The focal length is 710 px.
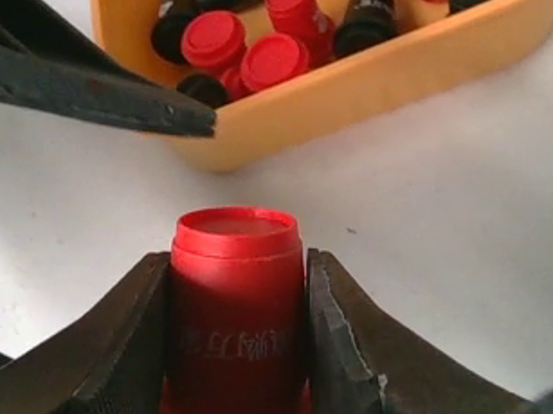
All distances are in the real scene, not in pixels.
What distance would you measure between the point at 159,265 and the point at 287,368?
31mm

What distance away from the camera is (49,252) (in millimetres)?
408

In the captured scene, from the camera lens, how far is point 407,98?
366 mm

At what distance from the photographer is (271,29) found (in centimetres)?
42.3

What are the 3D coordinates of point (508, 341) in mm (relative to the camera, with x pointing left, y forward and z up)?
(-99, 309, -57)

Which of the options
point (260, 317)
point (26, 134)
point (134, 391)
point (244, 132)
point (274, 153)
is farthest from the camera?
point (26, 134)

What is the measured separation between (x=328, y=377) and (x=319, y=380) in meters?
0.013

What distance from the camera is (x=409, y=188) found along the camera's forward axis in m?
0.354

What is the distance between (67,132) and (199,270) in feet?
1.126

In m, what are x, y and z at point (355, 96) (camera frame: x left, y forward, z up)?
(-0.038, 0.346, 0.054)

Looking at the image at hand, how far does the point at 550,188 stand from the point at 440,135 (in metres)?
0.059

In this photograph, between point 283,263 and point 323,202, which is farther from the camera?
point 323,202

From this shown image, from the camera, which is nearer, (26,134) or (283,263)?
(283,263)

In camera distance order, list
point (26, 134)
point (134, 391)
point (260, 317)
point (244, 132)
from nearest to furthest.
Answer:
point (134, 391) < point (260, 317) < point (244, 132) < point (26, 134)

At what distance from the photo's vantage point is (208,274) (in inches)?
5.03

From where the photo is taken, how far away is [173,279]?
0.440 ft

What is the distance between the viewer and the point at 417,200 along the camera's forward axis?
35.0 centimetres

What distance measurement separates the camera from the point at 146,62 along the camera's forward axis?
0.421m

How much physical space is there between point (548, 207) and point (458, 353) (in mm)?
79

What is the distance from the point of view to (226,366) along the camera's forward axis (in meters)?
0.127

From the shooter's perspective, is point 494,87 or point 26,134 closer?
point 494,87

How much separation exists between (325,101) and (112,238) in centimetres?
14.6

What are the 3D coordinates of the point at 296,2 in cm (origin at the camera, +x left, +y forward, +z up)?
(-1.0, 37.1, 10.8)
